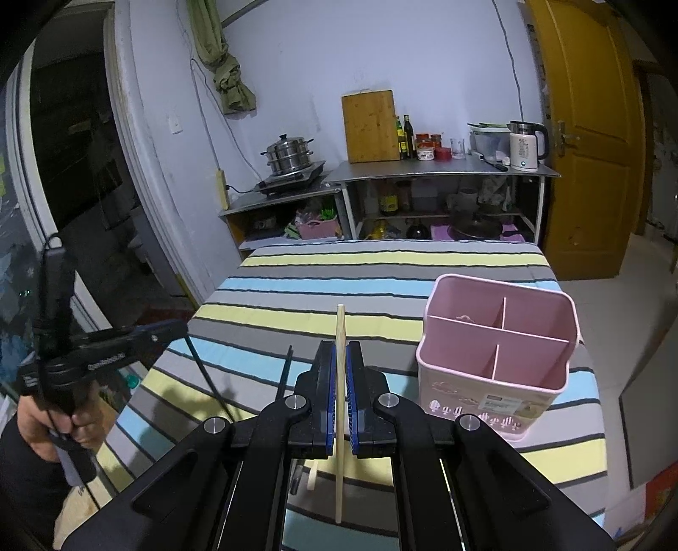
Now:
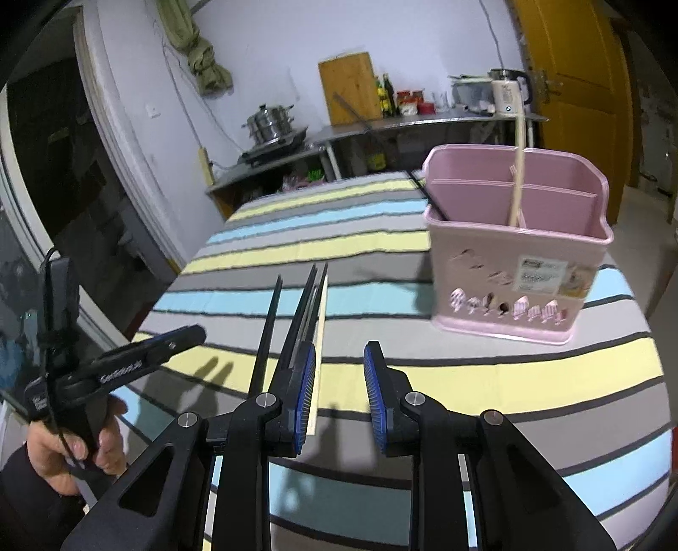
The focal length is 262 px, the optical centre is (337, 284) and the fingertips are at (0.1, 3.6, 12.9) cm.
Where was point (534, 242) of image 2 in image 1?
[497, 387]
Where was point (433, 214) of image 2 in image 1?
[427, 347]
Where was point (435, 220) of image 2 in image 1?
[424, 360]
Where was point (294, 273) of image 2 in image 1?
[303, 345]
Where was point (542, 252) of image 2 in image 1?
[503, 393]
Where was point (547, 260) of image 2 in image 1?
[507, 397]
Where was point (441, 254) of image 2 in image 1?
[426, 380]
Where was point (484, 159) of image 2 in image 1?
[481, 291]
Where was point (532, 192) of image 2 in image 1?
[513, 336]
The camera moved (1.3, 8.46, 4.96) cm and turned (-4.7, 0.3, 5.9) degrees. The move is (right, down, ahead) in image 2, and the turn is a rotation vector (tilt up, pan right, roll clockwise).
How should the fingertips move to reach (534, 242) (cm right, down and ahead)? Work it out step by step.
Match in image 1: (497, 387)
Lens distortion: too large to triangulate
Depth ≈ 13.1 cm
Right of the camera ≈ 12.7 cm
Down from the camera ≈ -2.7 cm
From the fingertips = (right, down, depth) − fingertips = (12.7, -2.7, 13.1) − (0.1, 3.6, 12.9) = (12.6, -6.3, 0.2) cm
If I closed now, would that point be between the fingertips? no
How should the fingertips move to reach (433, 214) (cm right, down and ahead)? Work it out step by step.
Match in image 1: (427, 347)
Lens distortion: too large to triangulate
Depth ≈ 18.2 cm
Right of the camera ≈ 7.2 cm
Down from the camera ≈ -5.3 cm
From the fingertips = (right, down, depth) − fingertips = (7.2, -5.3, 18.2) − (0.1, 3.6, 12.9) = (7.1, -8.9, 5.3) cm
If I closed now, would that point be between the fingertips? no
